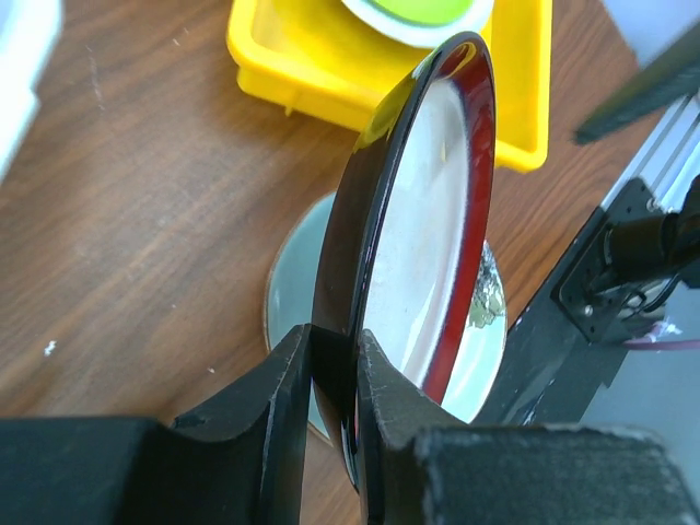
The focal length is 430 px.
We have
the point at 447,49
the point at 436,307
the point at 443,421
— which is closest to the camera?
the point at 443,421

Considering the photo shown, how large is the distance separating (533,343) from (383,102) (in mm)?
312

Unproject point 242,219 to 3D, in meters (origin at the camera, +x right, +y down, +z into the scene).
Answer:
(-0.077, -0.032, 0.287)

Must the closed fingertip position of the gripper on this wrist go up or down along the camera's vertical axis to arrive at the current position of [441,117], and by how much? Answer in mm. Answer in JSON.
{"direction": "up", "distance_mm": 94}

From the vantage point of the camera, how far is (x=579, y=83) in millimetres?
463

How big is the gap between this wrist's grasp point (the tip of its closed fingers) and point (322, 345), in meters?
0.026

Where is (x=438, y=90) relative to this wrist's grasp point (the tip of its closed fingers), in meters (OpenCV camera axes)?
(0.044, -0.102, 0.039)

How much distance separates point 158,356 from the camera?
0.255m

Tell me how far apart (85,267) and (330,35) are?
0.244 metres

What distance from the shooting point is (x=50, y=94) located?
248mm

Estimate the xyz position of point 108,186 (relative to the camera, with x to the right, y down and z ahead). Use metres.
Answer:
(-0.150, -0.048, 0.256)

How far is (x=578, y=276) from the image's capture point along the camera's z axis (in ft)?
1.336

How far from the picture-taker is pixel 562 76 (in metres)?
0.452

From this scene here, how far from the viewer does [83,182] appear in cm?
25.0

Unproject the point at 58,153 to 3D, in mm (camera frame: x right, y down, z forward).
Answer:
(-175, -66, 246)

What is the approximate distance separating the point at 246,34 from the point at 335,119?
9.0 cm

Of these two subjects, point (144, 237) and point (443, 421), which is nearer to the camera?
point (443, 421)

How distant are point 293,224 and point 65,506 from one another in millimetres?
277

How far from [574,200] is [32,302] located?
0.459 m

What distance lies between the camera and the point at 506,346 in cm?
36.8

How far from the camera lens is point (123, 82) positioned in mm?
266

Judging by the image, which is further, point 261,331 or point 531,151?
point 531,151

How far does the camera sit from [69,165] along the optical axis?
0.248 meters

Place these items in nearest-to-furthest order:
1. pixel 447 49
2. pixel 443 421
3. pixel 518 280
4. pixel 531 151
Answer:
pixel 443 421
pixel 447 49
pixel 531 151
pixel 518 280

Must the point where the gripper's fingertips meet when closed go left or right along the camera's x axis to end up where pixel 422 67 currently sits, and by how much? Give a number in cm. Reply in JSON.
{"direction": "right", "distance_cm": 2.9}

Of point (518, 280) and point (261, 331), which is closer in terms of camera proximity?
point (261, 331)

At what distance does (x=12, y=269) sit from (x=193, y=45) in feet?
0.590
